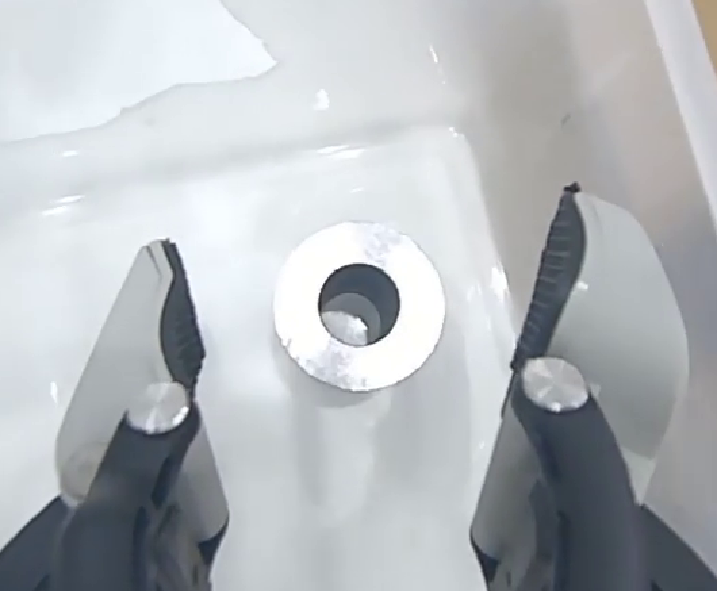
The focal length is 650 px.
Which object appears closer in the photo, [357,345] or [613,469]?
[613,469]

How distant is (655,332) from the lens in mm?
93

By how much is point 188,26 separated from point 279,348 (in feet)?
0.316

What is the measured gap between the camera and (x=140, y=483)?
0.264 ft

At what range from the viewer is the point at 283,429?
0.192m

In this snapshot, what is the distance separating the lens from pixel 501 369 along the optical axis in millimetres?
196

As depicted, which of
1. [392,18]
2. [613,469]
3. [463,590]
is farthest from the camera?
[463,590]

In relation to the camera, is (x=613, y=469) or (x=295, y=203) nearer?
(x=613, y=469)

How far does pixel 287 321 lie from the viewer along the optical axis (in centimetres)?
17.7

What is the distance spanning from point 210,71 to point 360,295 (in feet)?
0.246

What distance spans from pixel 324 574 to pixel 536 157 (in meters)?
0.129

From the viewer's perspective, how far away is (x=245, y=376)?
194 mm

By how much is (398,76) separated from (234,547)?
0.139 m

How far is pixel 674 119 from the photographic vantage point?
109mm

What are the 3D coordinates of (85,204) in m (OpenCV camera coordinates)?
(-0.084, -0.028, 0.199)

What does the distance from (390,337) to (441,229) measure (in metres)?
0.044

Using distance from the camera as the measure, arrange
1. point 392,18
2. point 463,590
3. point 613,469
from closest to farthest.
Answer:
point 613,469 → point 392,18 → point 463,590

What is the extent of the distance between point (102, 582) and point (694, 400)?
0.340ft

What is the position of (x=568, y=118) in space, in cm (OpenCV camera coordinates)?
(4.8, -4.1, 14.5)

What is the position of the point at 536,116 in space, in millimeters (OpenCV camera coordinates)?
(45, -46, 162)

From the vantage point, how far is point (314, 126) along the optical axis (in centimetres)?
19.5

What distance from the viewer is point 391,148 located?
20.4cm

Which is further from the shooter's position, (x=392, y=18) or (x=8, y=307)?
(x=8, y=307)
